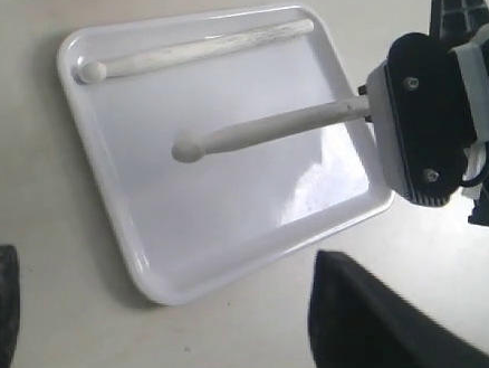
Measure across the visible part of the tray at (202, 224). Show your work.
True size: about 19.8 cm
Edge pixels: (182, 15), (271, 262)
Size in the image = sqrt((271 - 182)^2 + (262 - 15)^2) = 263 px
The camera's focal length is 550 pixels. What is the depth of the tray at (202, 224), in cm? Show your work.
Distance = focal length * true size / size in the image = 550 * 19.8 / 263 = 41.4 cm
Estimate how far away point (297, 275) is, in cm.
40.7
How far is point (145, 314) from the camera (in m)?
0.345
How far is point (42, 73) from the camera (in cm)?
36.6
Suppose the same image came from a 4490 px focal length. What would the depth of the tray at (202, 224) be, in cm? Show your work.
Distance = focal length * true size / size in the image = 4490 * 19.8 / 263 = 338.0 cm
